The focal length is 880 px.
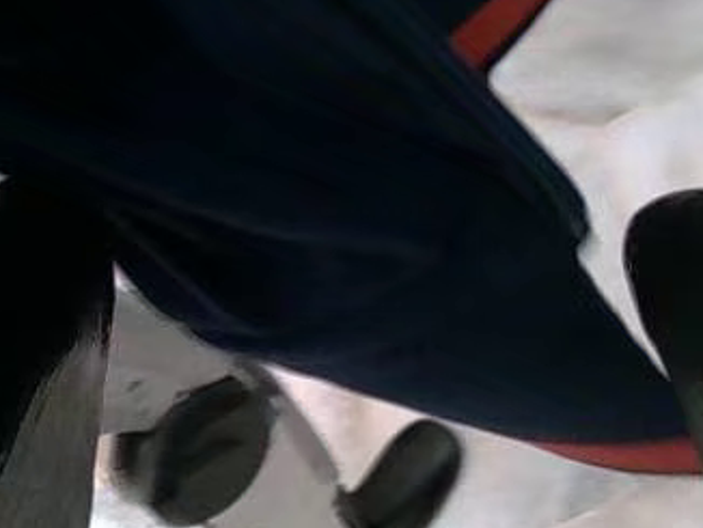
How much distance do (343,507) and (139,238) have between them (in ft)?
1.696

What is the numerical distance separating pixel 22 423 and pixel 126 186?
0.098 feet

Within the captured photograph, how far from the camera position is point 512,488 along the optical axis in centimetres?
69.2

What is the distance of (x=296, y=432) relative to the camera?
482 mm

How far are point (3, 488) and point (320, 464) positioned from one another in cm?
47.0

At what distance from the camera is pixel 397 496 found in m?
0.677

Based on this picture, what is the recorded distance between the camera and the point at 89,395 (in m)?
0.080

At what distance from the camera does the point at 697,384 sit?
0.092 metres

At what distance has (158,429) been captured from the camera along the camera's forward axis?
37.3cm

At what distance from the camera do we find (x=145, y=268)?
0.099 m

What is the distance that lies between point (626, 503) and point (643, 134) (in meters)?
0.326

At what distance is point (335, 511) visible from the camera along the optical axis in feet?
1.838

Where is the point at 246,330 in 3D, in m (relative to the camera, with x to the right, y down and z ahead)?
(-0.014, 0.009, 0.114)

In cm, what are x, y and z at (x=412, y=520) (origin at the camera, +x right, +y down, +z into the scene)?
(4.7, 20.0, 67.1)

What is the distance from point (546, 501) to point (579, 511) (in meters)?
0.025

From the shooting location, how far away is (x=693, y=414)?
9.4cm

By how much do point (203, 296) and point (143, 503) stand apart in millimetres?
305

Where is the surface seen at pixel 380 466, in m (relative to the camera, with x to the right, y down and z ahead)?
(0.023, 0.165, 0.703)
